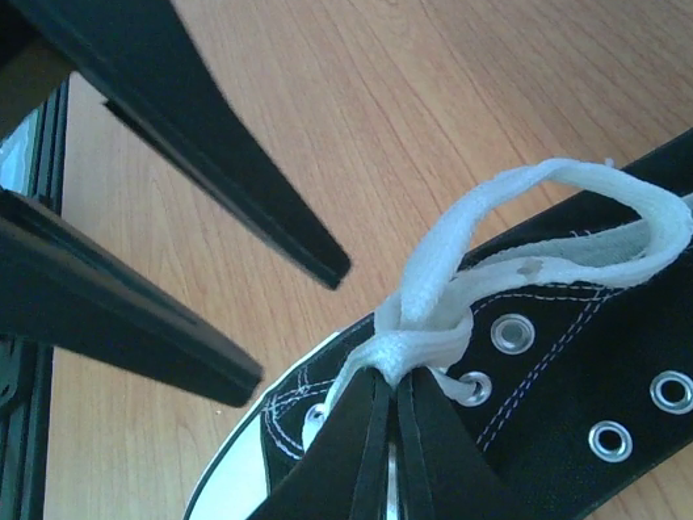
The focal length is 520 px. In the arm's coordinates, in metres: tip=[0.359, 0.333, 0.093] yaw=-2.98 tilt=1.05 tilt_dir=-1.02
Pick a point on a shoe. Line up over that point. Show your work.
Shoe: at (629, 319)
Spot straight below the gripper: (482, 412)
Error right in the picture ≈ 0.036 m
Error up in the picture ≈ 0.018 m
Picture right, in the arm's axes = (cos(yaw), sin(yaw)) = (cos(-2.98), sin(-2.98)) = (-0.987, -0.161)
Picture up, in the arm's axes = (-sin(yaw), cos(yaw)) = (0.161, -0.987)
Move = error right × picture right + error up × picture up = 0.036 × (-0.987, -0.161) + 0.018 × (0.161, -0.987) = (-0.033, -0.024) m
Target = tip + move = (0.359, 0.333) + (-0.033, -0.024) = (0.326, 0.309) m
Length of the move = √((-0.033)² + (-0.024)²) = 0.041 m
Lined up before the move (within 0.02 m)? 0.041 ≥ 0.02, so no
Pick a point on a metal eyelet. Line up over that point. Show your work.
Metal eyelet: at (512, 330)
Spot straight below the gripper: (482, 412)
Error right in the picture ≈ 0.013 m
Error up in the picture ≈ 0.017 m
Picture right, in the arm's axes = (cos(yaw), sin(yaw)) = (cos(-2.98), sin(-2.98)) = (-0.987, -0.161)
Picture up, in the arm's axes = (-sin(yaw), cos(yaw)) = (0.161, -0.987)
Move = error right × picture right + error up × picture up = 0.013 × (-0.987, -0.161) + 0.017 × (0.161, -0.987) = (-0.010, -0.019) m
Target = tip + move = (0.359, 0.333) + (-0.010, -0.019) = (0.349, 0.314) m
Length of the move = √((-0.010)² + (-0.019)²) = 0.021 m
Lined up before the move (within 0.02 m)? 0.021 ≥ 0.02, so no
